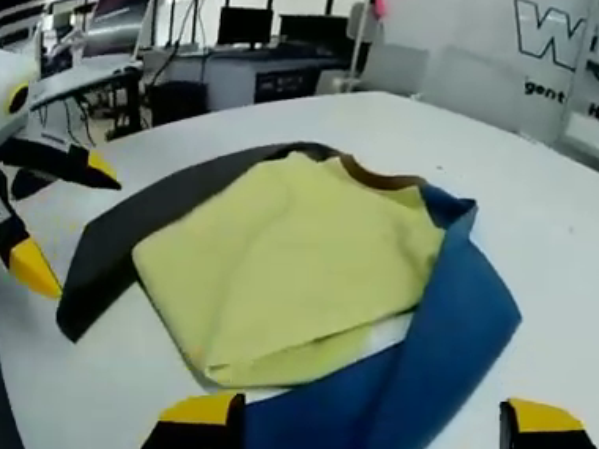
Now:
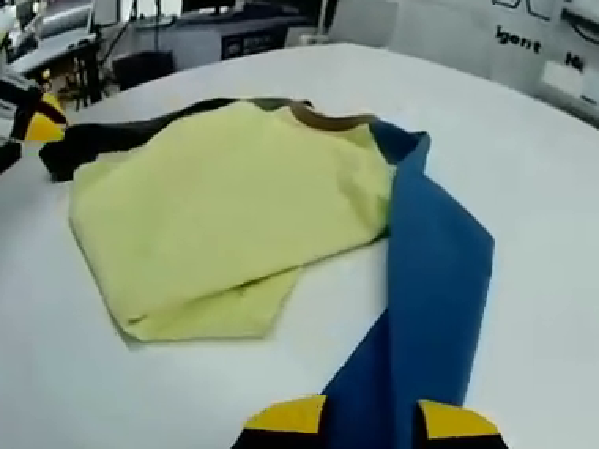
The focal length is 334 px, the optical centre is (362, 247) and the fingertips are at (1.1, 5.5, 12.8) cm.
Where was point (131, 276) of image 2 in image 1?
[210, 328]
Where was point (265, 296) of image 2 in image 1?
[340, 349]
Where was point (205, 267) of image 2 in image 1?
[282, 320]
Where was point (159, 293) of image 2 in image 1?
[239, 344]
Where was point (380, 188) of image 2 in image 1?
[430, 250]
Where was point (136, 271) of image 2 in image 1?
[214, 323]
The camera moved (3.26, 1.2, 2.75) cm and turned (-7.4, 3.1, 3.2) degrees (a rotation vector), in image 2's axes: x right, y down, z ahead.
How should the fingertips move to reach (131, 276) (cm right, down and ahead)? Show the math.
Match in image 1: (210, 328)
Lens distortion: too large to triangulate
Estimated depth ~ 17.0 cm
Right of the camera ~ -14.3 cm
Down from the camera ~ 1.8 cm
Offset = (right, down, depth) - fingertips = (-14.3, 1.8, 17.0) - (1.1, 5.5, 12.8) = (-15.4, -3.7, 4.2) cm
Between the fingers? no
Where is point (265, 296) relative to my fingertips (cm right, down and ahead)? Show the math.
Match in image 1: (340, 349)
Lens distortion: small
Corrected for the turn = (340, 349) rotated by (7.4, -3.1, -3.2) degrees = (327, 305)
Disparity in x = 327 - 265 = 62 px
Pixels from centre = 327 - 362 = -35 px
Depth = (focal length * move right - pixels from centre * move ahead) / disparity = (334 * 3.26 - (-35) * 2.75) / 62 = (1088.84 - (-96.25)) / 62 = 1185.09 / 62 = 19.1 cm
Right of the camera ~ -5.8 cm
Down from the camera ~ 2.9 cm
Offset = (right, down, depth) - fingertips = (-5.8, 2.9, 19.1) - (1.1, 5.5, 12.8) = (-6.9, -2.6, 6.3) cm
Between the fingers? no
